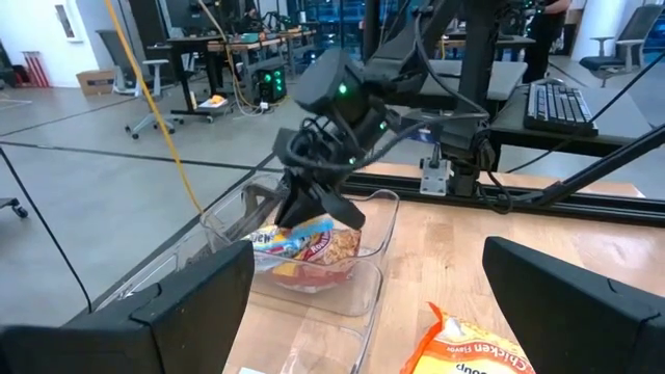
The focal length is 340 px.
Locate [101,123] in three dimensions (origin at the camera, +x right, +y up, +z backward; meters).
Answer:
(-3.027, 0.870, -4.314)

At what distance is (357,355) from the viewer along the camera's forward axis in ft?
1.26

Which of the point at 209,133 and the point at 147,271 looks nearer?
the point at 147,271

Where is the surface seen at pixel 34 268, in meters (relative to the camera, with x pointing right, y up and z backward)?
(-1.667, -0.435, -1.848)

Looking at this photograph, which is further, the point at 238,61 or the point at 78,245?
the point at 238,61

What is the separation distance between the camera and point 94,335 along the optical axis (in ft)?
0.15

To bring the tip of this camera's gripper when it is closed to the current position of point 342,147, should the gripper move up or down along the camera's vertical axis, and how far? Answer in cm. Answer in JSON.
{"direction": "up", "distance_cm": 7.2}

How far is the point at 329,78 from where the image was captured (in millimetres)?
360

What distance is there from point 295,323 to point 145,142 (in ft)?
12.42

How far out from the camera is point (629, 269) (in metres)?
0.49

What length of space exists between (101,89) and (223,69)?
248.3cm

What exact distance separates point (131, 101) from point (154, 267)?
5.83m

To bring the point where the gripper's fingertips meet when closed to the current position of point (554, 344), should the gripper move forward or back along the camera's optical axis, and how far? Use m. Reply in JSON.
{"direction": "back", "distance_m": 0.033}

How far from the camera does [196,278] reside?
0.253 feet

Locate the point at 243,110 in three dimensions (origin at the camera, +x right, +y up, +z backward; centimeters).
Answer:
(-123.5, 107.5, -453.7)

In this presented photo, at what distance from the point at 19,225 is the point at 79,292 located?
3.445 ft

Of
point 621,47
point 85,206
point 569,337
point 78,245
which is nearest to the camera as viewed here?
point 569,337

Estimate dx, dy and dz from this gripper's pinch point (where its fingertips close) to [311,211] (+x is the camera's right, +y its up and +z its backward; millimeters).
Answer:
(-42, -9, -333)

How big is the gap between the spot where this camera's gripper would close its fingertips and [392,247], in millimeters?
460

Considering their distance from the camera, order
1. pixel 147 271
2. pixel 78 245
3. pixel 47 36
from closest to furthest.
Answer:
pixel 147 271
pixel 78 245
pixel 47 36

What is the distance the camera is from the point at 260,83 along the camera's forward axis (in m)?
4.71

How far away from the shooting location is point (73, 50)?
17.748 feet

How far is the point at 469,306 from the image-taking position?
43.9cm

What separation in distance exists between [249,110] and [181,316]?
476.2 centimetres

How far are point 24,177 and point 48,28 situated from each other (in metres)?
3.87

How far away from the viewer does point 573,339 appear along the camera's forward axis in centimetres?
7.1
